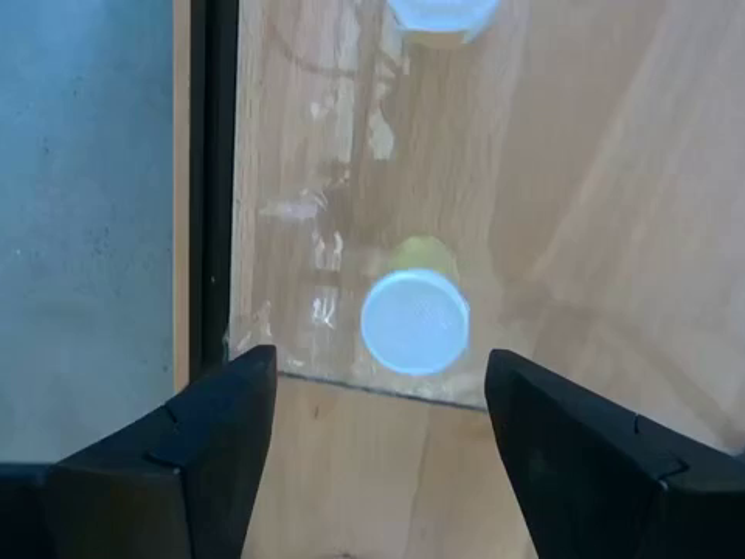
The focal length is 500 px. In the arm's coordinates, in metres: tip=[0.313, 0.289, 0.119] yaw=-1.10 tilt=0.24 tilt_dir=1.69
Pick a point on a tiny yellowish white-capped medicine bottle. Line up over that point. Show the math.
Tiny yellowish white-capped medicine bottle: at (415, 315)
Where the gripper would land: (392, 347)
Offset right in the picture ≈ 0.005 m
Offset up in the picture ≈ 0.008 m
Picture right, in the arm's axes = (cos(yaw), sin(yaw)) = (cos(-1.10), sin(-1.10)) = (0.454, -0.891)
Picture up, in the arm's axes = (-sin(yaw), cos(yaw)) = (0.891, 0.454)
Move = offset right · picture right + offset up · picture up = 0.005 · (0.454, -0.891) + 0.008 · (0.891, 0.454) = (0.009, -0.001) m
Goal = tip + move = (0.313, 0.289) + (0.009, -0.001) = (0.322, 0.288) m
Length of the move = √(0.009² + (-0.001)²) = 0.009 m
Lined up before moving (within 0.02 m)? 0.009 < 0.02, so yes
